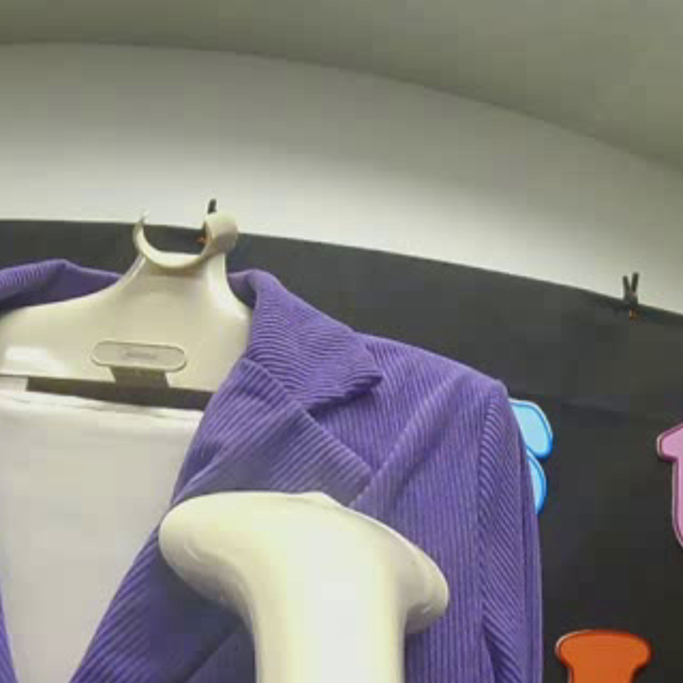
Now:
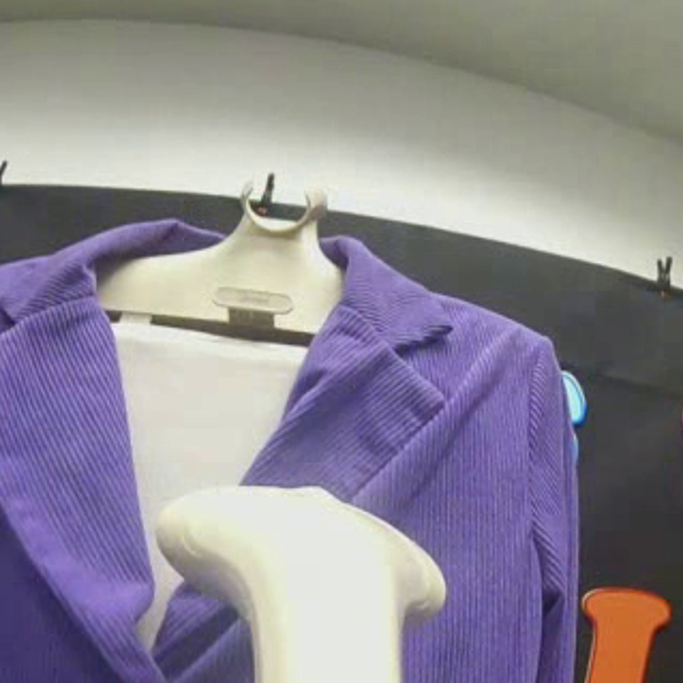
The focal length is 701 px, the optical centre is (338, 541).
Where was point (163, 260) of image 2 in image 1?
[46, 309]
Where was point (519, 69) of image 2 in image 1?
[473, 85]
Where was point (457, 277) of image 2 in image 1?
[406, 306]
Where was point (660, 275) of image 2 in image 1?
[626, 292]
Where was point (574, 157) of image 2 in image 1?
[532, 173]
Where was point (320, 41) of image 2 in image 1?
[269, 62]
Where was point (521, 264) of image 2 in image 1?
[479, 287]
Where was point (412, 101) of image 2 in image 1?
[363, 121]
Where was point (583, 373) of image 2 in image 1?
[548, 403]
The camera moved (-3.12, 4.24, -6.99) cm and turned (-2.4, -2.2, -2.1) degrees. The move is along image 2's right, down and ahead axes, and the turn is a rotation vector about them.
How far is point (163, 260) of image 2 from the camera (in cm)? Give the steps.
Match in image 1: (46, 309)
Lens distortion: too large to triangulate
Depth by eye ≈ 43.5 cm
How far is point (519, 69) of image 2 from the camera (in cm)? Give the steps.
Match in image 1: (473, 85)
Lens distortion: too large to triangulate
Depth by eye ≈ 200.7 cm
